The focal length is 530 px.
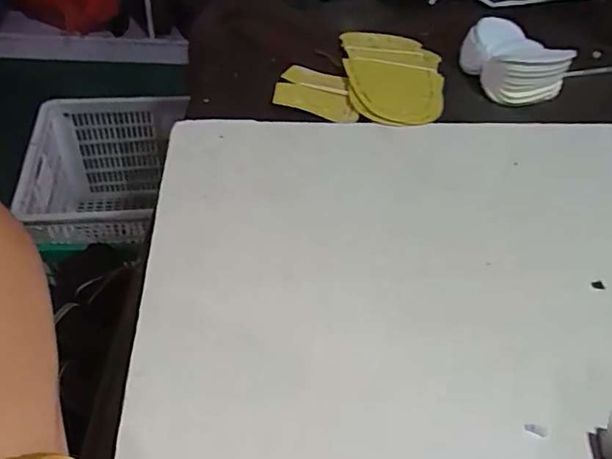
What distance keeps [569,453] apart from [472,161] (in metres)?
0.245

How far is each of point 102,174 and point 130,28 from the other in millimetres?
909

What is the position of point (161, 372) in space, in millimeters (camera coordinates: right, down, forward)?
(-82, 81, 300)

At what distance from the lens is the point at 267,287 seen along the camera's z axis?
1.178 ft

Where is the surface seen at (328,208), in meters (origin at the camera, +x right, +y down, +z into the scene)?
(0.018, -0.017, 0.419)

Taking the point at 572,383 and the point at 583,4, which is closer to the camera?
the point at 572,383

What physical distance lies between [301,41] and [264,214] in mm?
284

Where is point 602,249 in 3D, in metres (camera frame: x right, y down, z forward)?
(0.239, 0.016, 0.429)

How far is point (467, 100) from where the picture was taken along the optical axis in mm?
543

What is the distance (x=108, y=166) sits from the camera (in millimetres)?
1453

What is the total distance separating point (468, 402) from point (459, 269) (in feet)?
0.316

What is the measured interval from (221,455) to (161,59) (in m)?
2.051

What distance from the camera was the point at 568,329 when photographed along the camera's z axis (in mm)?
346

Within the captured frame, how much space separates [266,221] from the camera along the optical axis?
16.22 inches

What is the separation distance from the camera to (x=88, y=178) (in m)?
1.457

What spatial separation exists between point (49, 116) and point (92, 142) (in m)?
0.118

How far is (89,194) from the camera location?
4.866ft

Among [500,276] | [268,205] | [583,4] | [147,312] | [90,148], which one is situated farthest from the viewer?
[90,148]

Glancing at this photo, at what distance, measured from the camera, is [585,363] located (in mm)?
328

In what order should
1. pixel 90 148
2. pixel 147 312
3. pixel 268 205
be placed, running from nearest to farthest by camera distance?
pixel 147 312 < pixel 268 205 < pixel 90 148

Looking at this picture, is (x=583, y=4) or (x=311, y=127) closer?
(x=311, y=127)

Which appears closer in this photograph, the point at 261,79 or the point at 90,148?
the point at 261,79

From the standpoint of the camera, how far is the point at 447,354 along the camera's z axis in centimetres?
32.1
